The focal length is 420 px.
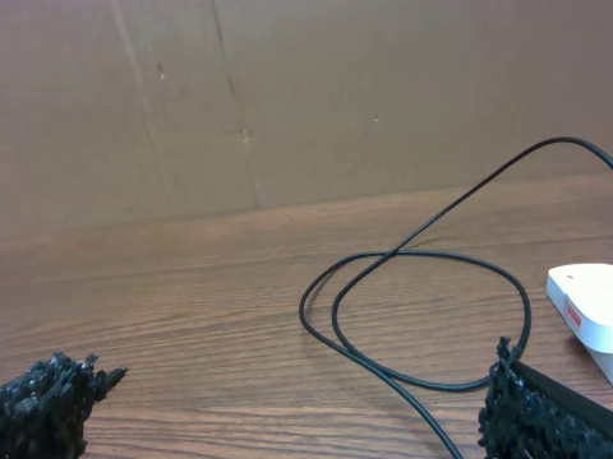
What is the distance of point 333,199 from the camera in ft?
2.10

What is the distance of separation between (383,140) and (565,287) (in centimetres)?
32.1

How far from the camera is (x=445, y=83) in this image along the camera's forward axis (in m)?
0.55

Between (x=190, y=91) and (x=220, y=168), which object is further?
(x=220, y=168)

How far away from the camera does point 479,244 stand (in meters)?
0.46

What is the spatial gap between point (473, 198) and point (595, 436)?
534 millimetres

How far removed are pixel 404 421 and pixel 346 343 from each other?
0.09 metres

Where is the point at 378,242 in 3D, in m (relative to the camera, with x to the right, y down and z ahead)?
(0.086, 0.016, 0.503)

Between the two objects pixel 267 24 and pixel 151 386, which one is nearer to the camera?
pixel 151 386

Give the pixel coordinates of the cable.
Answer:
(439, 386)

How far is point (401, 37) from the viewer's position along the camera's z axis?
1.743 ft

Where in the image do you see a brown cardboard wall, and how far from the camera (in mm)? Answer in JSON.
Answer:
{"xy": [270, 103], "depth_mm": 587}

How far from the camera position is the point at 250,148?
2.029ft

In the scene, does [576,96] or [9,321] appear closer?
[9,321]

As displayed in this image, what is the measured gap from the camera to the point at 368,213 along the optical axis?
22.81 inches

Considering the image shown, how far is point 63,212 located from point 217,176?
29.7 cm

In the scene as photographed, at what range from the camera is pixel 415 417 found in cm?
28.8

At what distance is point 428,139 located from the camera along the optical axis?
0.58 metres

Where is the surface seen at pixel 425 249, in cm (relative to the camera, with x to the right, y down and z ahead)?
(13.5, 2.2, 47.4)
